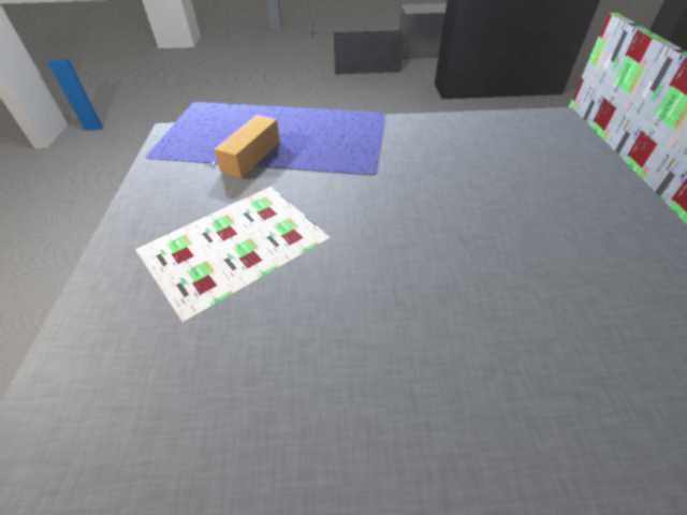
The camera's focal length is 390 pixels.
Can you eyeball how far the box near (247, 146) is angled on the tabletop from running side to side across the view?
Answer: 66°.
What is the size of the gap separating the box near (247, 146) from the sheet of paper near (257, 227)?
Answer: 7 centimetres.
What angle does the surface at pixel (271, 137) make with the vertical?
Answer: 0°.
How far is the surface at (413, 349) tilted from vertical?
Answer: 90°.
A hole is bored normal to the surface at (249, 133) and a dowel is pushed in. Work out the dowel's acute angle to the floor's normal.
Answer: 1°.
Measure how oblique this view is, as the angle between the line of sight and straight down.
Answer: 43°.
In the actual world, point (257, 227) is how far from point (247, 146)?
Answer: 21 centimetres.
